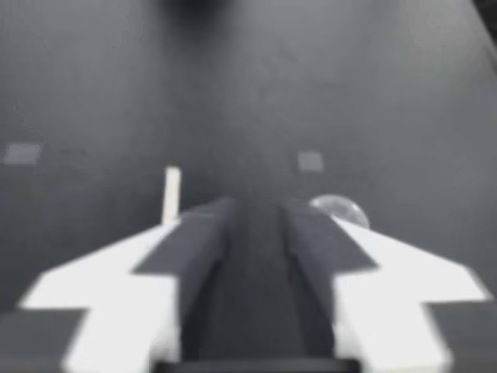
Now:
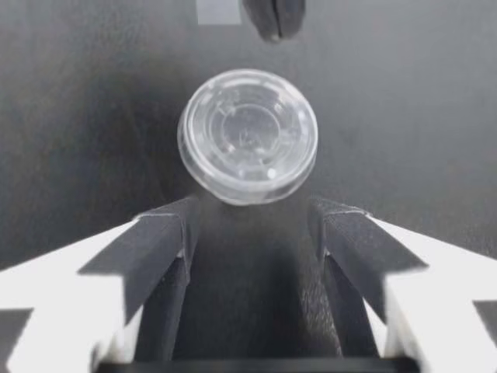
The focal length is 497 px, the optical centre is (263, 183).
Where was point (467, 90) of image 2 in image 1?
[452, 212]
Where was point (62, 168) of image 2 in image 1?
[235, 243]
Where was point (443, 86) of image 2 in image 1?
[438, 209]
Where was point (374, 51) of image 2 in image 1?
[398, 189]
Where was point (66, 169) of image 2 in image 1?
[237, 243]
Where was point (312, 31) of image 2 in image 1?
[363, 177]
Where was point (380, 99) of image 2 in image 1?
[401, 215]
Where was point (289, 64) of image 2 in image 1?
[350, 194]
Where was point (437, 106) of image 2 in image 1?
[434, 220]
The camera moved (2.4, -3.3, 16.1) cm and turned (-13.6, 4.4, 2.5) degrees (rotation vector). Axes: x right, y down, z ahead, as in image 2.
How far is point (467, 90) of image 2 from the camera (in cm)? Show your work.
Same point in image 1: (452, 212)
Lens distortion: small
Corrected for the turn = (452, 212) rotated by (13.6, -4.4, -2.5) degrees = (410, 86)
Shift in x = 410 - 467 = -57 px
Pixels from centre = 410 - 263 = 147 px
Depth = (focal length * move right - pixels from centre * move ahead) / shift = (497 * 2.4 - 147 * 16.1) / (-57) = (1192.8 - 2366.7) / (-57) = -1173.9 / (-57) = 20.6 cm
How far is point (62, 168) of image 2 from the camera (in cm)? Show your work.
Same point in image 1: (235, 243)
Lens distortion: small
Corrected for the turn = (235, 243) rotated by (13.6, -4.4, -2.5) degrees = (196, 126)
Shift in x = 196 - 62 = 134 px
Pixels from centre = 196 - 263 = -67 px
Depth = (focal length * move right - pixels from centre * move ahead) / shift = (497 * 2.4 - (-67) * 16.1) / 134 = (1192.8 - (-1078.7)) / 134 = 2271.5 / 134 = 17.0 cm
